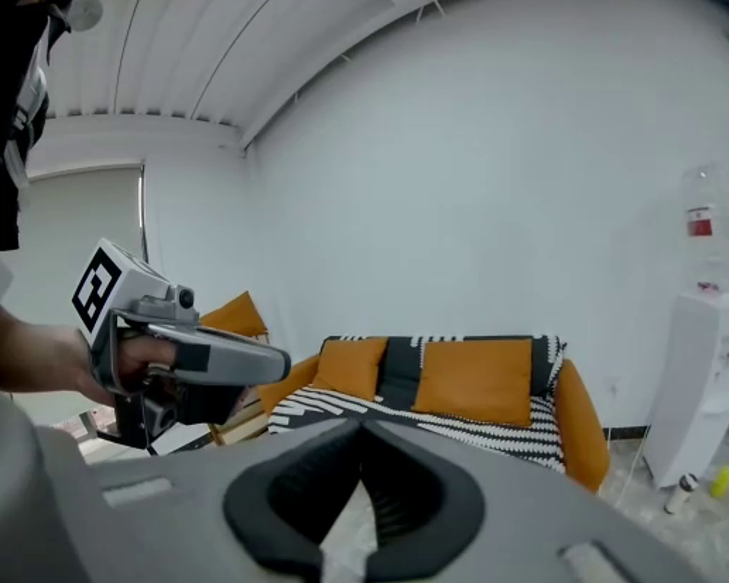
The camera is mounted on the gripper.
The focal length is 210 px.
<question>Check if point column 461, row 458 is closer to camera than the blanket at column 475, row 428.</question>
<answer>Yes.</answer>
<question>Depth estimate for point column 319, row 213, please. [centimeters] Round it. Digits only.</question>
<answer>168</answer>
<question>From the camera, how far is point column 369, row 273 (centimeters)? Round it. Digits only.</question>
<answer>147</answer>
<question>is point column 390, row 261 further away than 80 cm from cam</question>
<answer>Yes.</answer>
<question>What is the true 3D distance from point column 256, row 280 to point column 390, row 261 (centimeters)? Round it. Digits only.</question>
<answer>146</answer>
